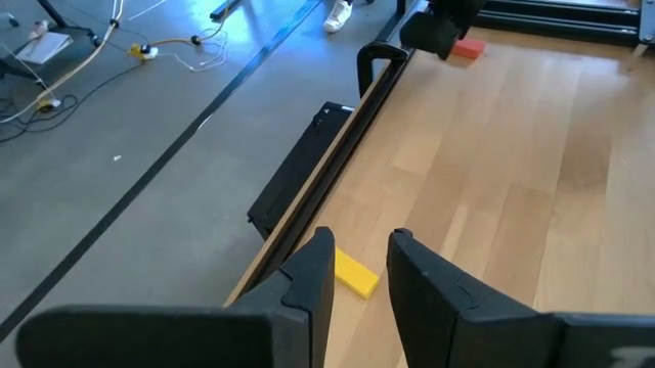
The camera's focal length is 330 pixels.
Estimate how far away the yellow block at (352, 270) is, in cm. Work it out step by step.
Actual span ≈ 2.8 cm
Endpoints: (342, 283), (359, 262)
Apparent span = √((359 - 342)² + (283 - 262)²) = 27 px
Depth = focal length · actual span / apparent span = 330 · 2.8 / 27 = 34.2 cm
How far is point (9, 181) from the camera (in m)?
1.725
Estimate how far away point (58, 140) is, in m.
1.882
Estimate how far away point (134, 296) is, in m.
1.245
